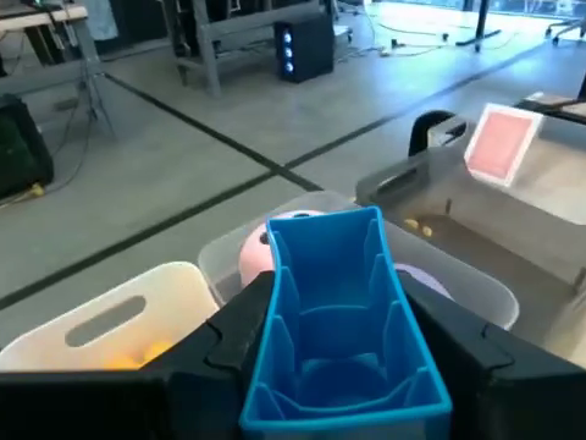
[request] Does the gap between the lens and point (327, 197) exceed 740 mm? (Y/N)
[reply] N
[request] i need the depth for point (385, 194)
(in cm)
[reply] 39.6 cm
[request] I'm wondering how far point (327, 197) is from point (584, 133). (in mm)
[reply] 329 mm
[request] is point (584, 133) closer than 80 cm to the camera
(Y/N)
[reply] Y
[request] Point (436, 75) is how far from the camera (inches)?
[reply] 137.3 in
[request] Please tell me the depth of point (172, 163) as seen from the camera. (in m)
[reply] 2.534 m
